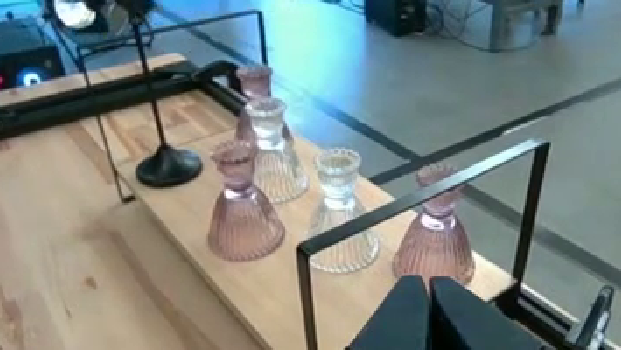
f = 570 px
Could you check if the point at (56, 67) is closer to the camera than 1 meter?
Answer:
no
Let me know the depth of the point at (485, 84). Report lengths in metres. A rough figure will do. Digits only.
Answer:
3.2
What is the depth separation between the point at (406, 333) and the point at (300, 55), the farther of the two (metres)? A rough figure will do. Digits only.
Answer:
3.7
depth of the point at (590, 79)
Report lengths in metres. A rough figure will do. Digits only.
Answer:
3.2
